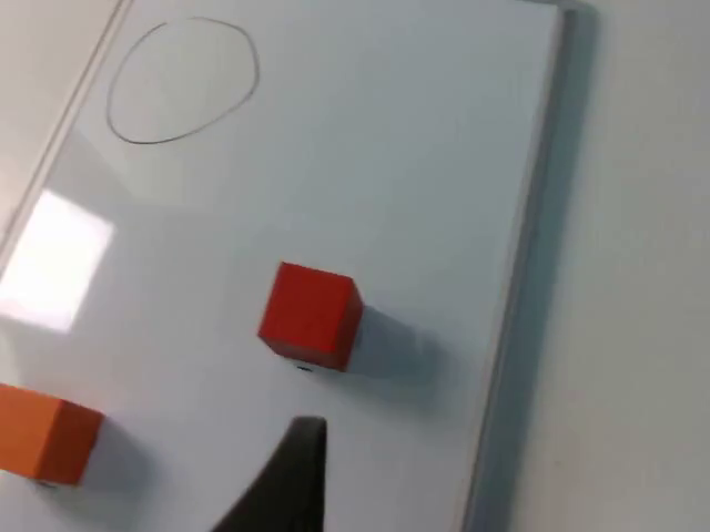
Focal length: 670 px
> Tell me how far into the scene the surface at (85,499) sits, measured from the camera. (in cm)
It's roughly 44.6 cm from the lens.
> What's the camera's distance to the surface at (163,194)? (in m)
0.525 m from the camera.
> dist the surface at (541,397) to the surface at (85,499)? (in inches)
approx 11.9 in
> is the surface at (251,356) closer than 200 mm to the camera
No.
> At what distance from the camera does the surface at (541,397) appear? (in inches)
17.0 in from the camera.
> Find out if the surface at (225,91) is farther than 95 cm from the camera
No.
